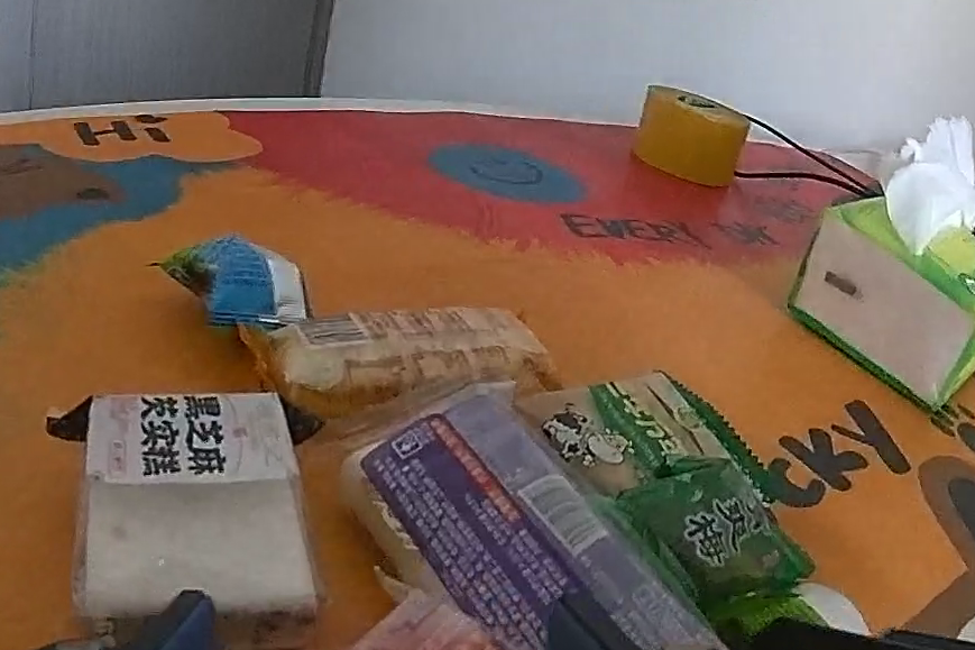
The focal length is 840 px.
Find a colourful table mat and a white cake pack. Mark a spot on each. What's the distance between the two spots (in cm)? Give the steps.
Colourful table mat: pixel (33, 303), depth ≈ 28.2 cm
White cake pack: pixel (196, 523), depth ≈ 17.6 cm
Offset in the image plane ≈ 10.8 cm
Depth offset = 28.2 − 17.6 = 10.6 cm
Total distance = √(offset in the image plane² + depth offset²) = √(10.8² + 10.6²) = 15.1 cm
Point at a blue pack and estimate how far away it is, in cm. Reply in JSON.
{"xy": [235, 276], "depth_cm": 26.3}
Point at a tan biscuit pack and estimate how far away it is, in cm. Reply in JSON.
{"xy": [410, 353], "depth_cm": 24.8}
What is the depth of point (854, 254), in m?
0.347
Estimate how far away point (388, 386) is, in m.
0.238
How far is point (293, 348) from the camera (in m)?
0.241
